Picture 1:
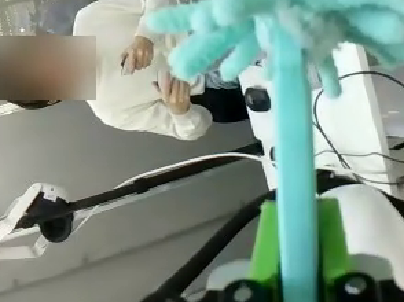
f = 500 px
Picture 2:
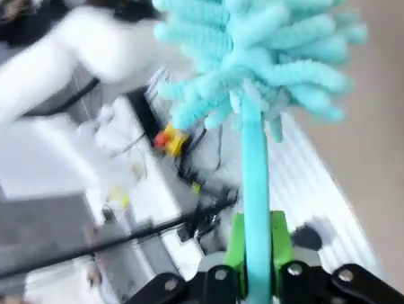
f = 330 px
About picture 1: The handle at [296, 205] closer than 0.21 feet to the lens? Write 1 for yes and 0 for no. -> 0
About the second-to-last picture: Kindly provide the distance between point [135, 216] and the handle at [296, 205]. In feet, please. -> 8.4 feet.
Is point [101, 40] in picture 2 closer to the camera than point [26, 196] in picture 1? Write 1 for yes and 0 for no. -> 1
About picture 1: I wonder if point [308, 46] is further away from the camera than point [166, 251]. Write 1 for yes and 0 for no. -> 0
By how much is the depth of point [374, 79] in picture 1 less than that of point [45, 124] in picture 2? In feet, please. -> 1.1 feet.
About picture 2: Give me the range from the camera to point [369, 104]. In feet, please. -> 1.5 feet.
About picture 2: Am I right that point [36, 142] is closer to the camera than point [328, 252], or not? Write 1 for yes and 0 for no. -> 0
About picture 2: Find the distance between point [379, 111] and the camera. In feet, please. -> 1.5 feet.
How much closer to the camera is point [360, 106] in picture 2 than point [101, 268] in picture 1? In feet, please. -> 7.0 feet.
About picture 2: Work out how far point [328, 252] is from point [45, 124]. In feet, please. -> 3.3 feet.
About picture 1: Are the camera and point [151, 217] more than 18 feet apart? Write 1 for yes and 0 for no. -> 0
